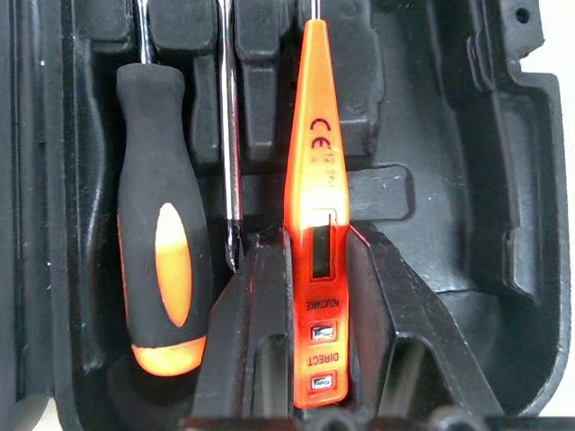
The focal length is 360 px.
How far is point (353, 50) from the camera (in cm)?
10.5
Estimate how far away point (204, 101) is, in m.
0.102
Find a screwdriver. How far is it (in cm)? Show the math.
Pixel: (159, 269)
Endpoints: (119, 191), (196, 184)
Apparent size = √((196 - 119)² + (191 - 184)²) = 77 px
True size ≈ 2.0 cm
Depth = focal length × true size / apparent size = 360 × 2.0 / 77 = 9.4 cm
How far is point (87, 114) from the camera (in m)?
0.093
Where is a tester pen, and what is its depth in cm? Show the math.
Pixel: (314, 215)
Endpoints: (310, 19), (322, 405)
Apparent size = √((322 - 310)² + (405 - 19)²) = 386 px
True size ≈ 10.4 cm
Depth = focal length × true size / apparent size = 360 × 10.4 / 386 = 9.7 cm
